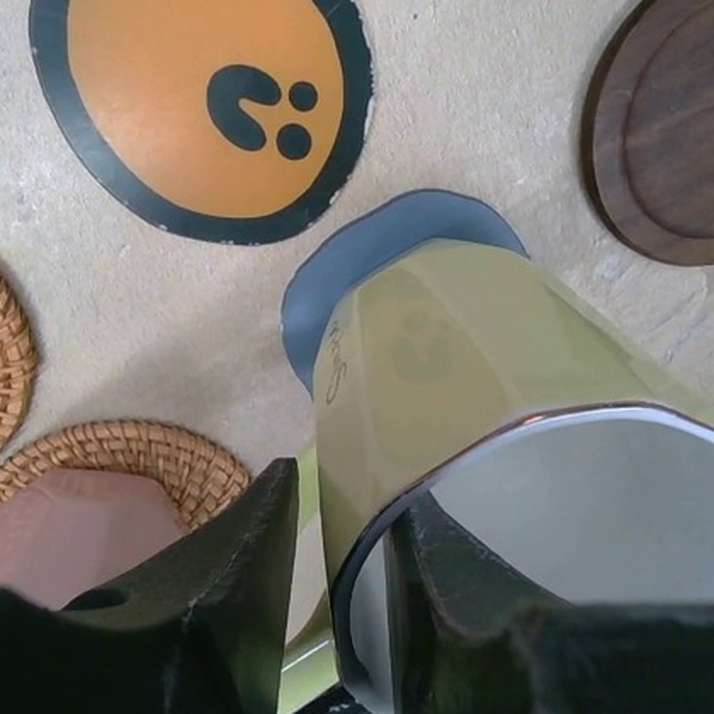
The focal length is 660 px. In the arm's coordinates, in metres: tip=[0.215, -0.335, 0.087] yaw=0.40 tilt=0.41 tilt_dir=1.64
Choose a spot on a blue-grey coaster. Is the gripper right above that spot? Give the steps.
Blue-grey coaster: pixel (335, 269)
Going straight down, the gripper lands at: (340, 470)
Gap right in the picture ≈ 0.006 m
Gap up in the picture ≈ 0.024 m
Picture right, in the arm's axes = (cos(yaw), sin(yaw)) = (cos(0.40), sin(0.40)) = (0.921, 0.389)
Picture up, in the arm's axes = (-sin(yaw), cos(yaw)) = (-0.389, 0.921)
Move = gap right * picture right + gap up * picture up = 0.006 * (0.921, 0.389) + 0.024 * (-0.389, 0.921) = (-0.004, 0.024) m
Target = tip + move = (0.215, -0.335) + (-0.004, 0.024) = (0.211, -0.311) m
Length of the move = sqrt((-0.004)^2 + 0.024^2) = 0.024 m
Lined up (within 0.02 m)? 0.024 >= 0.02, so no
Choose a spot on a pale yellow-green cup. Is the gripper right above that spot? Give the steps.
Pale yellow-green cup: pixel (505, 371)
Going straight down, the gripper lands at: (340, 470)
Gap right in the picture ≈ 0.026 m
Gap up in the picture ≈ 0.036 m
Picture right, in the arm's axes = (cos(yaw), sin(yaw)) = (cos(0.40), sin(0.40)) = (0.921, 0.389)
Picture up, in the arm's axes = (-sin(yaw), cos(yaw)) = (-0.389, 0.921)
Move = gap right * picture right + gap up * picture up = 0.026 * (0.921, 0.389) + 0.036 * (-0.389, 0.921) = (0.010, 0.043) m
Target = tip + move = (0.215, -0.335) + (0.010, 0.043) = (0.225, -0.292) m
Length of the move = sqrt(0.010^2 + 0.043^2) = 0.044 m
Lined up (within 0.02 m)? 0.044 >= 0.02, so no
